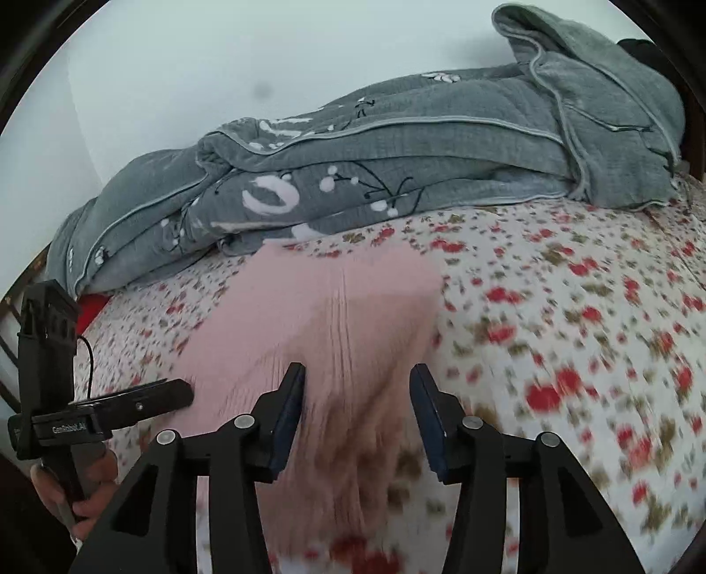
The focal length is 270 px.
1. Looking at this photo, what's the depth of the point at (126, 311)?
Options: 24.0 cm | 47.8 cm | 12.1 cm | 6.1 cm
47.8 cm
2. For this photo, is the point at (520, 126) or the point at (309, 148) closer to the camera?
Options: the point at (309, 148) | the point at (520, 126)
the point at (520, 126)
3. Depth-wise, the point at (359, 191) or the point at (526, 292): which comes first?
Options: the point at (359, 191) | the point at (526, 292)
the point at (526, 292)
